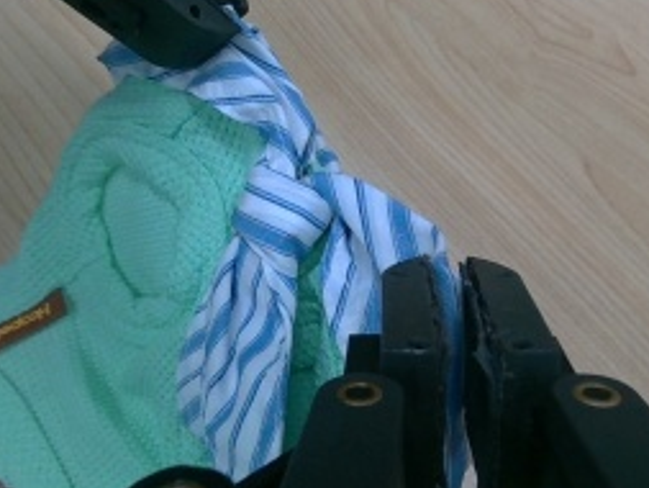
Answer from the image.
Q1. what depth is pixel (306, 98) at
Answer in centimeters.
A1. Approx. 23.3 centimeters

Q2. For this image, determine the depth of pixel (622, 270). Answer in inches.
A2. Approx. 7.2 inches

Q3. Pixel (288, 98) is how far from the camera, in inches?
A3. Approx. 4.8 inches

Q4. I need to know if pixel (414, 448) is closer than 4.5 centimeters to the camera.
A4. No

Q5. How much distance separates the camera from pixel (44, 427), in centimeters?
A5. Approx. 18.6 centimeters

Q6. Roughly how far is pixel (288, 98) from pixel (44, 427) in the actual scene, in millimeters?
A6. Approx. 136 millimeters

